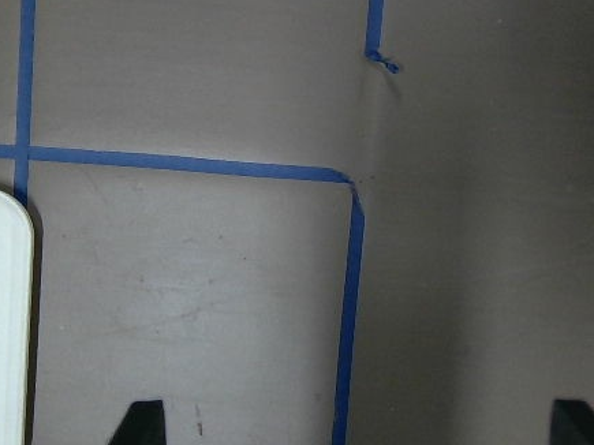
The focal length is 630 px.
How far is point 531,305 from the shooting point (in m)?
0.455

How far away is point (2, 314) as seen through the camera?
46.6 cm

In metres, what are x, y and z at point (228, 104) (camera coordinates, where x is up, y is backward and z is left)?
(0.083, -0.440, 0.048)

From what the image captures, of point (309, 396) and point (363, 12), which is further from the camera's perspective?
point (309, 396)

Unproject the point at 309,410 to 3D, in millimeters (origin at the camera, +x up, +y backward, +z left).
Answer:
(-136, -470, -9)

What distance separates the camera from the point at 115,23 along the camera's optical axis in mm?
434

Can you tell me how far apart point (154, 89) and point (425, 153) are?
194mm

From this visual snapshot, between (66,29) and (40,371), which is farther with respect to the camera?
(40,371)

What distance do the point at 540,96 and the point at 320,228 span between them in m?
0.179

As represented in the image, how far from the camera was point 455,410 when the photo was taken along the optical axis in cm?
46.7

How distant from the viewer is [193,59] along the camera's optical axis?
1.431 feet

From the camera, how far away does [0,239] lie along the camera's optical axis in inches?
18.02

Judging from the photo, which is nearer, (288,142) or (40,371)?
(288,142)

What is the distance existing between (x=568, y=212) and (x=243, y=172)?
232mm

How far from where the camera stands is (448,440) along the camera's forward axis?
0.471 meters

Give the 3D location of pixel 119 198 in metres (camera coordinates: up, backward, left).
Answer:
(0.017, -0.452, 0.126)

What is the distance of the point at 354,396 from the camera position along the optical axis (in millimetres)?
468

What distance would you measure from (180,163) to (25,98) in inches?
4.61

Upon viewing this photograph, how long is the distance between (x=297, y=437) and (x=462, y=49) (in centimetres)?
30.2

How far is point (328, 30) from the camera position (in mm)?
431

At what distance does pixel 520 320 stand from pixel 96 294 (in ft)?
1.002
